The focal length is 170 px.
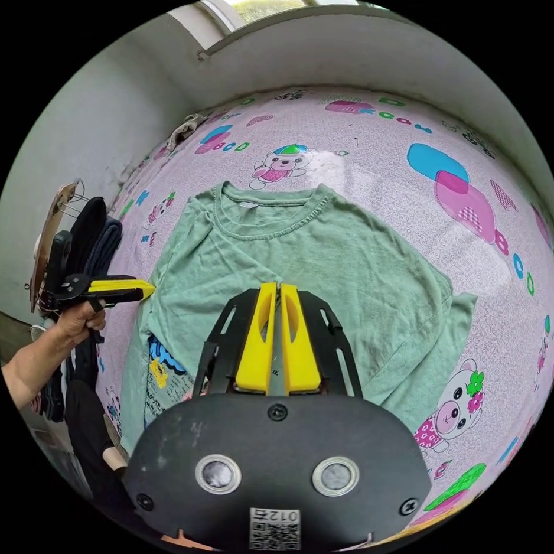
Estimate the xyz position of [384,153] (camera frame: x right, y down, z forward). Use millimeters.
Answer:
(312, -367, 353)

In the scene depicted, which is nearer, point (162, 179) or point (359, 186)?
point (359, 186)

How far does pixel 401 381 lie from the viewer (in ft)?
0.60

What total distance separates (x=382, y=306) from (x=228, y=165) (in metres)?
0.68

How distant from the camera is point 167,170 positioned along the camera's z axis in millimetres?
827

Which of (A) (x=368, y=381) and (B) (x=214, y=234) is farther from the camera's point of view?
(B) (x=214, y=234)

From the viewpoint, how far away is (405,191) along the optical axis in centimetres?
30.1

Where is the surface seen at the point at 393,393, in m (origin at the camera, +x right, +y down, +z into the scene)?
(0.184, 0.181, 0.184)

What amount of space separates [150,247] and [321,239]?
0.64m

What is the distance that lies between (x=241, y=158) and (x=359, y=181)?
449 mm

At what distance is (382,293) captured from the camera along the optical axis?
247 millimetres

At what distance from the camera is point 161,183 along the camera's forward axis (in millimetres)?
774

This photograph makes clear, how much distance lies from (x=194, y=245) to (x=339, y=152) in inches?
19.63

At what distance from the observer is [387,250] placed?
0.27 metres

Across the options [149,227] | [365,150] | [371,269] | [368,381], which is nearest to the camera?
[368,381]

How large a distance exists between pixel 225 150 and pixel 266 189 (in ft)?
1.41

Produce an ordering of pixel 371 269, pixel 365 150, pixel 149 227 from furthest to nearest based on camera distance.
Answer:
pixel 149 227, pixel 365 150, pixel 371 269

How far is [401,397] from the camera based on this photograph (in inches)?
6.83

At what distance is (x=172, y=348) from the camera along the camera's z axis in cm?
34.2

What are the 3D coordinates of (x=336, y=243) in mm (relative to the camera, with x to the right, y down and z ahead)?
(116, -66, 312)

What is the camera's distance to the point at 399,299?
228 mm

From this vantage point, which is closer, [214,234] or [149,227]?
[214,234]

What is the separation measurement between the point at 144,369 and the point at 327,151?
2.826 ft
